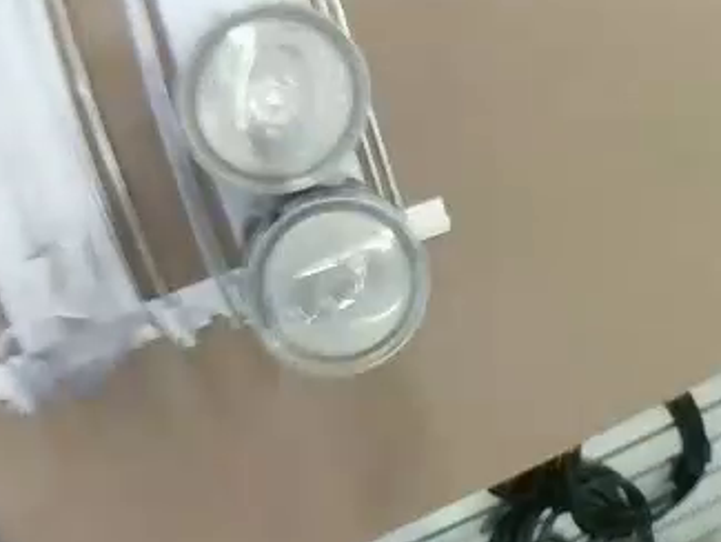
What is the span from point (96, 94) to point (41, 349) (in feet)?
0.397

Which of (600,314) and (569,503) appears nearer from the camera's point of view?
(600,314)

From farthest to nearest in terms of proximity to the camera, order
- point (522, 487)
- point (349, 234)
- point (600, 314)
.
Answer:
point (522, 487), point (600, 314), point (349, 234)

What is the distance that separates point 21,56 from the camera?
0.343 metres

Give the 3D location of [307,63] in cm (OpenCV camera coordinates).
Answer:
(-1.7, -6.0, 22.8)

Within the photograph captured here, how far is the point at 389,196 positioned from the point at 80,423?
0.191 metres

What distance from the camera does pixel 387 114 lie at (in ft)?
1.240

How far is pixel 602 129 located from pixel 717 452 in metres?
0.353

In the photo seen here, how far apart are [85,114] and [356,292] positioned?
18.5 cm

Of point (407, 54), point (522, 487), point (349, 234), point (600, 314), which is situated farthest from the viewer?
point (522, 487)

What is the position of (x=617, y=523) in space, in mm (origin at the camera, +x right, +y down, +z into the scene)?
(198, 196, 579)

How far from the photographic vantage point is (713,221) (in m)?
0.413

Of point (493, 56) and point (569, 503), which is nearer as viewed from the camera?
point (493, 56)

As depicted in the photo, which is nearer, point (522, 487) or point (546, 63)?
point (546, 63)

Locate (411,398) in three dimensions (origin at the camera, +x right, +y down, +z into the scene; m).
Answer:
(0.026, 0.066, 0.409)

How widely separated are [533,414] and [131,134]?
0.252 meters

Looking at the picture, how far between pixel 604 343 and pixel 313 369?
0.741 feet

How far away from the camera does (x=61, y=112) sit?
1.152 feet

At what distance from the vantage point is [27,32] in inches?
13.44

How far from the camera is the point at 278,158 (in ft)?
0.766

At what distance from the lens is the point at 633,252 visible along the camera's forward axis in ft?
1.346

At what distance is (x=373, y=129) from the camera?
0.378 meters

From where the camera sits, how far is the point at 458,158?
1.271ft
